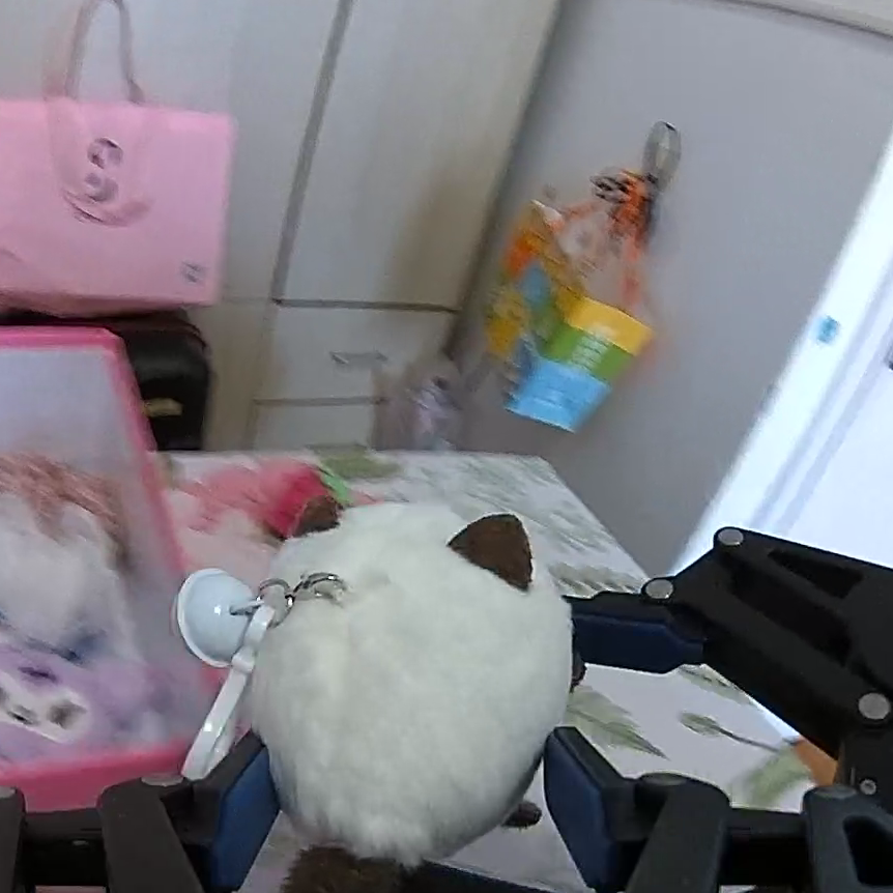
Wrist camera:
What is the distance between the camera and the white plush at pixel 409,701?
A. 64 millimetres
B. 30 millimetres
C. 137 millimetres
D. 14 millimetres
C. 137 millimetres
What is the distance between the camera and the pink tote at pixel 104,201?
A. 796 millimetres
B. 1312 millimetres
A. 796 millimetres
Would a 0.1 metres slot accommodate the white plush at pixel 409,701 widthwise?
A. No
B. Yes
B. Yes
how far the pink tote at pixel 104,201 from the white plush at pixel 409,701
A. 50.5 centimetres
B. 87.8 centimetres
B. 87.8 centimetres
